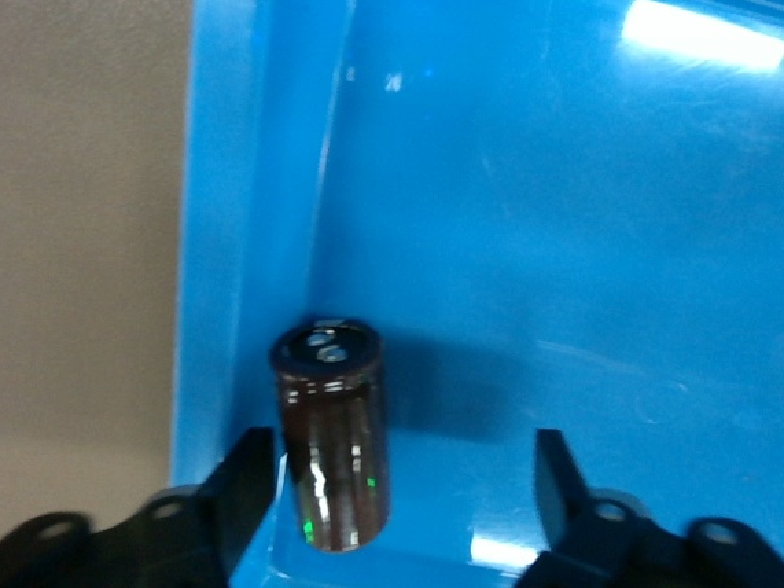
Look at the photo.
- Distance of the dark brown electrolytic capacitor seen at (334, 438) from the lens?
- 13.8 centimeters from the camera.
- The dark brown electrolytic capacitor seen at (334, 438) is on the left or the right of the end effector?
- It's left for the dark brown electrolytic capacitor seen at (334, 438).
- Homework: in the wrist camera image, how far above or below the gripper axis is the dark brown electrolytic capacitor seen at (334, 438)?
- That's 1.9 centimeters up, gripper frame.
